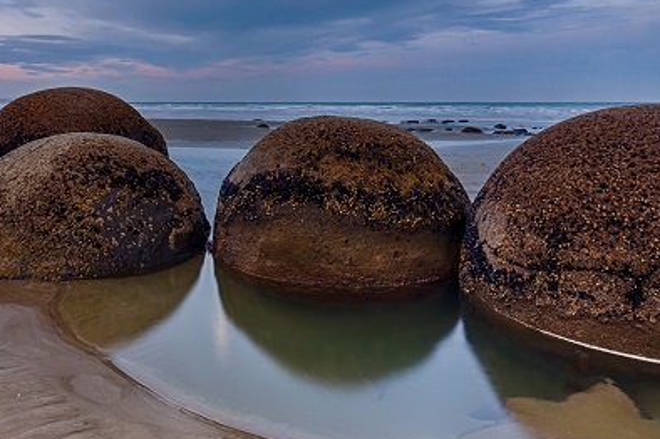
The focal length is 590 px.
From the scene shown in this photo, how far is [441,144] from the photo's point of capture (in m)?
18.2

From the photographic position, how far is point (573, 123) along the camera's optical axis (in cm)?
451

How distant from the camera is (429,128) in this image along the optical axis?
83.8ft

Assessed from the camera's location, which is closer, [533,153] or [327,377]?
[327,377]

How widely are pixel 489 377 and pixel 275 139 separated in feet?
9.06

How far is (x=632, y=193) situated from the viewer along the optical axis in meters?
3.82

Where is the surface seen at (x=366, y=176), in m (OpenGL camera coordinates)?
(0.29, 0.36, -4.87)

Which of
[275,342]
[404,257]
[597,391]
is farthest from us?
[404,257]

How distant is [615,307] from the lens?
376cm

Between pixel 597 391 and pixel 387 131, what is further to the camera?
pixel 387 131

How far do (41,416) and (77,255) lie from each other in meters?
2.32

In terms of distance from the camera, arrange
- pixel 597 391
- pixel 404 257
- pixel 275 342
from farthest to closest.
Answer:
1. pixel 404 257
2. pixel 275 342
3. pixel 597 391

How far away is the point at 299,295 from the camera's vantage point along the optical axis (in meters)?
4.88

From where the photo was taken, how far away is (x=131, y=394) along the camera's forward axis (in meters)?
3.10

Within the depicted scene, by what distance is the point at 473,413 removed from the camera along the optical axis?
10.5ft

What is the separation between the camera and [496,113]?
140 ft

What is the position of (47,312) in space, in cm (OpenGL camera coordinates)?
(-198, -64, -417)

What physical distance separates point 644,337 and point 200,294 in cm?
312

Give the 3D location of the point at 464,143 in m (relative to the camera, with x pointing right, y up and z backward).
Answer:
(4.26, 2.46, -18.76)

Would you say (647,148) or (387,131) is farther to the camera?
(387,131)

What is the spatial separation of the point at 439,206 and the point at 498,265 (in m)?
0.87

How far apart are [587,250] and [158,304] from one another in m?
3.04

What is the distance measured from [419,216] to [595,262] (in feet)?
4.83
